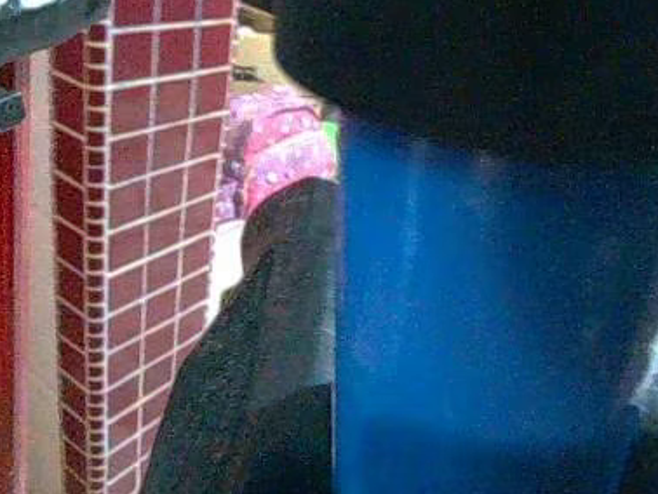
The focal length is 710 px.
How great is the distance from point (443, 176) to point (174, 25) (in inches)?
25.12

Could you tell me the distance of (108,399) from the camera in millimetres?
787

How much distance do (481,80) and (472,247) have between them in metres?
0.012

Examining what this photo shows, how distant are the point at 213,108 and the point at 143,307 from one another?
22.4 centimetres

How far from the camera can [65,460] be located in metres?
0.873

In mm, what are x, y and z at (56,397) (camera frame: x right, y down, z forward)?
(-317, 174, 854)

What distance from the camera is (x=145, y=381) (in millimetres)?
820

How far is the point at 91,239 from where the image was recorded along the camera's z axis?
2.218ft

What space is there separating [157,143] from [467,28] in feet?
2.185

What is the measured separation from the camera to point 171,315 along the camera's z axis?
0.807 m

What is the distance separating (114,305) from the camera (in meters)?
0.729

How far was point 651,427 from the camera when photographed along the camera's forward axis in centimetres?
6.1

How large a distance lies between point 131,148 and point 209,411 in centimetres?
63.2

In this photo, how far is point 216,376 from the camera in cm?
6.4

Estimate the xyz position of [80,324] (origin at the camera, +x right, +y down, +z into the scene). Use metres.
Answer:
(-0.252, 0.077, 0.738)

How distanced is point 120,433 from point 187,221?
258 mm

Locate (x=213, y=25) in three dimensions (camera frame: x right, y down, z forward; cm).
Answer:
(-11.3, -21.6, 67.2)

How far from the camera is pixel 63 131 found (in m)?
0.644
